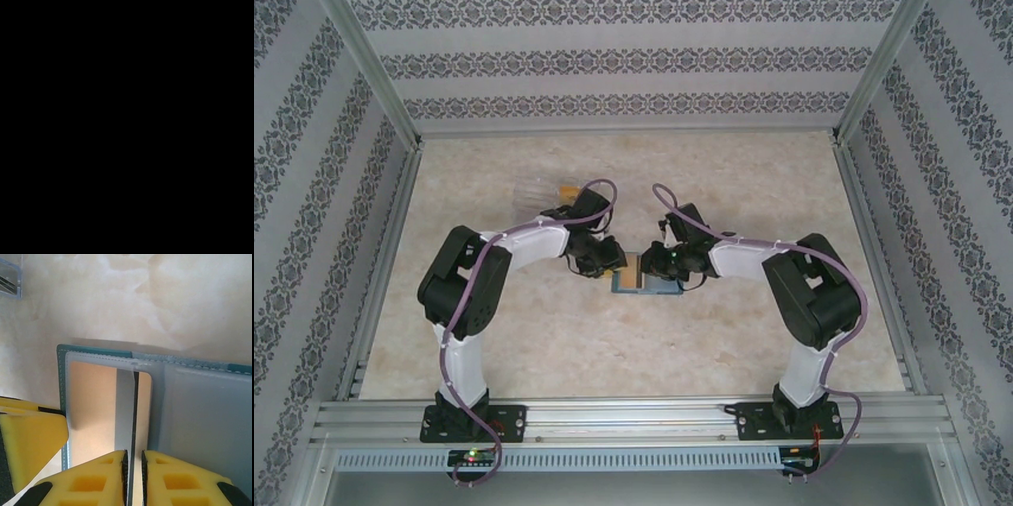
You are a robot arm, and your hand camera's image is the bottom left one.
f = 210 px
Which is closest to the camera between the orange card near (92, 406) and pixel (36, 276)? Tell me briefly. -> That would be the orange card near (92, 406).
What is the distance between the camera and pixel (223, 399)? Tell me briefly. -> It's about 6.5 centimetres away.
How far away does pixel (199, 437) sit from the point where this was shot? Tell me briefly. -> The camera is 7.2 centimetres from pixel (199, 437).
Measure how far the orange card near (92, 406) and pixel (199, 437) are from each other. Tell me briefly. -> 5.8 centimetres
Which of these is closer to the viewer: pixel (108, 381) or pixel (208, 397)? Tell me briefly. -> Pixel (208, 397) is closer to the camera.
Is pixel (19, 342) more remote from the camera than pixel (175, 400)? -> Yep
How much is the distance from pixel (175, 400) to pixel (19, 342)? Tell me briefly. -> About 15.0 centimetres.
